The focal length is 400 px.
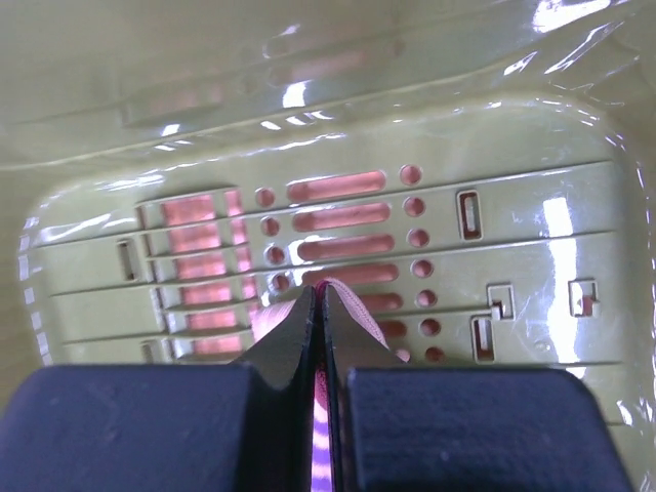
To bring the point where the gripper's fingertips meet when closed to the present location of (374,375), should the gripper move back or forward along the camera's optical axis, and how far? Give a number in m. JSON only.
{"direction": "back", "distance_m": 0.115}

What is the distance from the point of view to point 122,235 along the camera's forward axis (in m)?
0.233

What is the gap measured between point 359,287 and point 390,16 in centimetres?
13.5

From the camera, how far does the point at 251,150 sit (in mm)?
210

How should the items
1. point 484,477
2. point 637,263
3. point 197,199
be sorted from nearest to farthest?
point 484,477, point 637,263, point 197,199

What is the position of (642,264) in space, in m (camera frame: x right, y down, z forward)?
(0.145, 0.009, 0.178)

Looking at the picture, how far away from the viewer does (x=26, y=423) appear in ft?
0.104

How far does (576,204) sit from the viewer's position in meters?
0.181

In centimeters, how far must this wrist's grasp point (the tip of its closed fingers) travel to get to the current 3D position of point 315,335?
5.2

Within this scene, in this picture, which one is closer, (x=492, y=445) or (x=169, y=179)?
(x=492, y=445)

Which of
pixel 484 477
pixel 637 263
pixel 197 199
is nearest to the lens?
pixel 484 477

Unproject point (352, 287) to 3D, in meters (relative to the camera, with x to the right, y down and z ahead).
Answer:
(0.015, 0.023, 0.212)

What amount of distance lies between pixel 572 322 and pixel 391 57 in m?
0.154

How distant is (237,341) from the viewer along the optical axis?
23.0cm

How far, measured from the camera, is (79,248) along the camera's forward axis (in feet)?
0.787

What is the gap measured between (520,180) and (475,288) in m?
0.056

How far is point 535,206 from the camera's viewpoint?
18.5 centimetres

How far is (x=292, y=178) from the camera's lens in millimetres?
209

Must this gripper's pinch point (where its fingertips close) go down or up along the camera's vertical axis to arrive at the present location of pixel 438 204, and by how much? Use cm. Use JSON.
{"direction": "up", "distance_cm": 4.0}

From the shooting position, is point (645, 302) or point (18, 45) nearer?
point (645, 302)

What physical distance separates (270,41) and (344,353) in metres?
0.177

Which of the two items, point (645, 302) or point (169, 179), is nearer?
point (645, 302)

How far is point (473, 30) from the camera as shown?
183mm

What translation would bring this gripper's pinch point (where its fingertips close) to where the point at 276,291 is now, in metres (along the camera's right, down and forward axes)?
(-0.025, 0.006, 0.072)

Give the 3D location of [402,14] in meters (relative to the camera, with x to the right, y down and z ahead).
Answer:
(0.038, -0.110, 0.189)

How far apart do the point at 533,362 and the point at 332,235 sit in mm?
119

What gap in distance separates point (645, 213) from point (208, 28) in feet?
0.757
